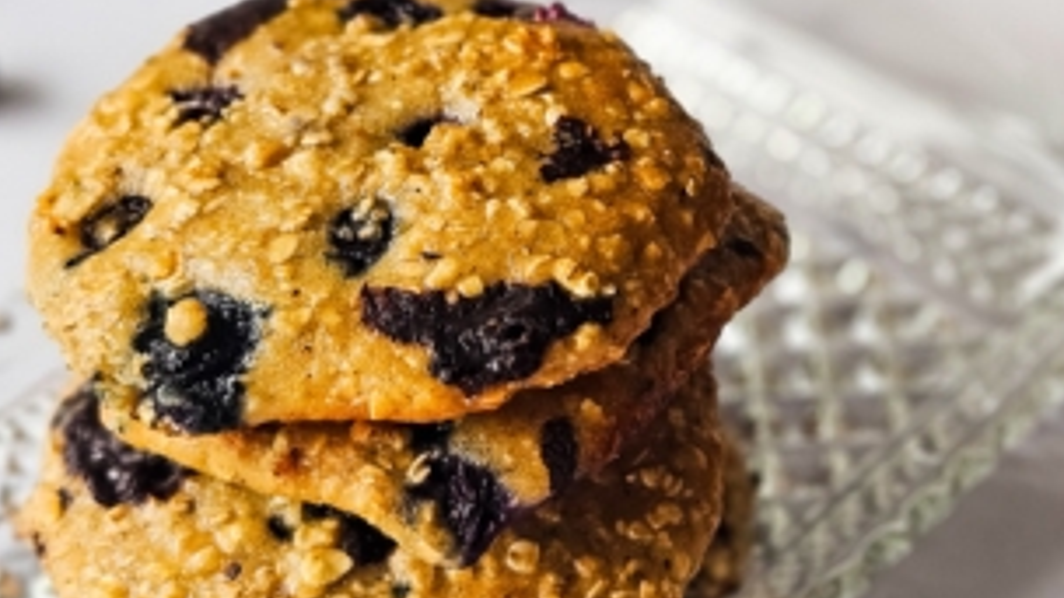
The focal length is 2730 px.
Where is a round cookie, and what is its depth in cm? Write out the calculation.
Position in the image: (372, 211)
Endpoints: (29, 253), (715, 162)
Size in the image = sqrt((715 - 29)^2 + (253 - 162)^2) = 692 px
Physical size ≈ 7.3 cm
Distance from the camera = focal length * physical size / size in the image = 2730 * 7.3 / 692 = 28.8 cm
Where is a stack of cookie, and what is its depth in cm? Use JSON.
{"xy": [386, 365], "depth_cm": 27.5}
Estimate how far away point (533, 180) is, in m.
0.29
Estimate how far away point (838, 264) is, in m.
0.38
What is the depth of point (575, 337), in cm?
27.3
